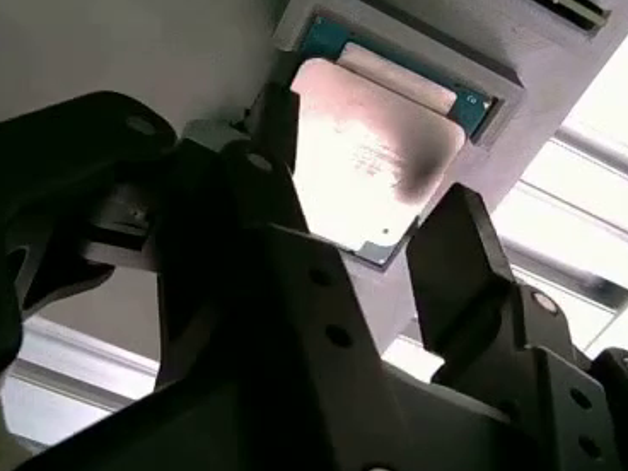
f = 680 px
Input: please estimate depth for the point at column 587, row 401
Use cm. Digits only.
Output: 9.8
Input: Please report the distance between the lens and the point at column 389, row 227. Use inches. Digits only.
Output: 6.8
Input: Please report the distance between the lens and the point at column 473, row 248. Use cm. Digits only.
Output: 14.1
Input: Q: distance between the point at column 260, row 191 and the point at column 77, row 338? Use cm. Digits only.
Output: 14.5
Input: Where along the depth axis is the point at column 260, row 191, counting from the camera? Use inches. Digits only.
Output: 4.3
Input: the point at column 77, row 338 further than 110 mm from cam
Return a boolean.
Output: True
